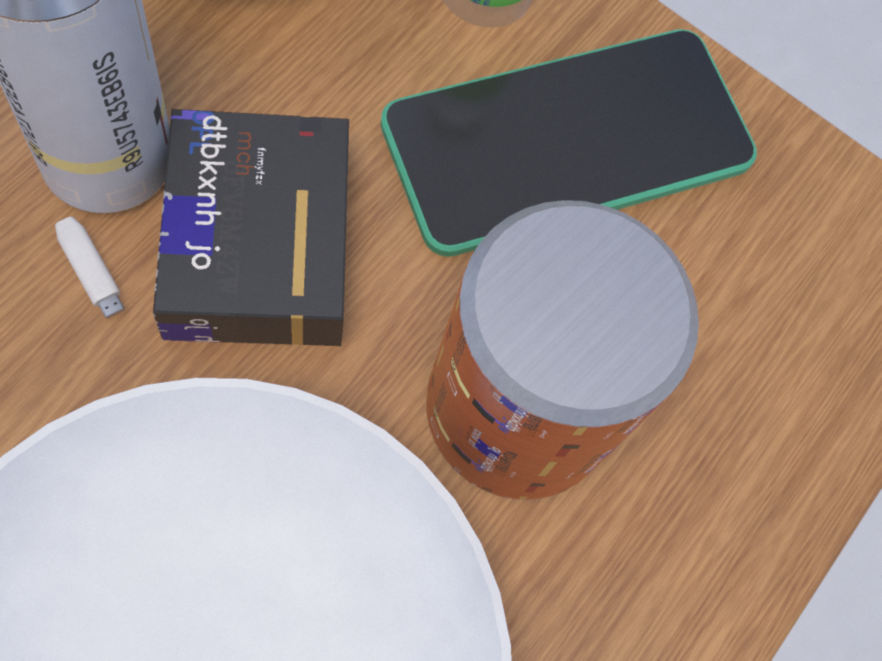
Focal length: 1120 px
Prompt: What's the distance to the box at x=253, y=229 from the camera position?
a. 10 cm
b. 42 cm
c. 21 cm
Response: b

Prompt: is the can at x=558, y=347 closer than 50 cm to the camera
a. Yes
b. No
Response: a

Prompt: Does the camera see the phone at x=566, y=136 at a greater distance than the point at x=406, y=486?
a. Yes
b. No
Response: a

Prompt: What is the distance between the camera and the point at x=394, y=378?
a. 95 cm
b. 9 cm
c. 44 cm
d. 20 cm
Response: c

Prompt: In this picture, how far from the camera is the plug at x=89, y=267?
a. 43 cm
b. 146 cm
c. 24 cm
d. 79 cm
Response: a

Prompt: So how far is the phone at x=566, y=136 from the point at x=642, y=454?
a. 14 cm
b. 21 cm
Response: a

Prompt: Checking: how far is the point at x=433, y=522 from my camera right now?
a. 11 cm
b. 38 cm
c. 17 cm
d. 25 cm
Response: b

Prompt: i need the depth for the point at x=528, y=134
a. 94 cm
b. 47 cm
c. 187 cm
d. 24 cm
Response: b

